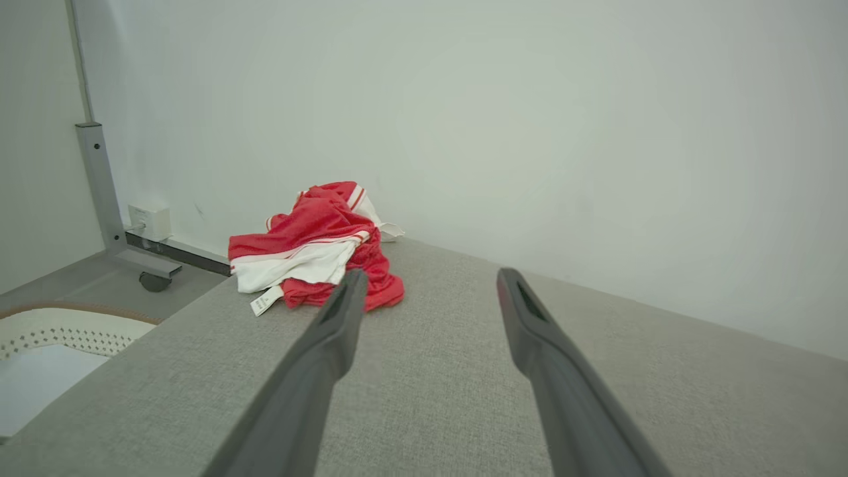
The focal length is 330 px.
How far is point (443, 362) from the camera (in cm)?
26.7
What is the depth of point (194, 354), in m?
0.244
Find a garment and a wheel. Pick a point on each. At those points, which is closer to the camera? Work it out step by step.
Garment: at (319, 242), depth ≈ 33.0 cm
Wheel: at (154, 283), depth ≈ 76.5 cm
Compare the depths: 33.0 < 76.5
Closer to the camera: garment
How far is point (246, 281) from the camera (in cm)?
32.0
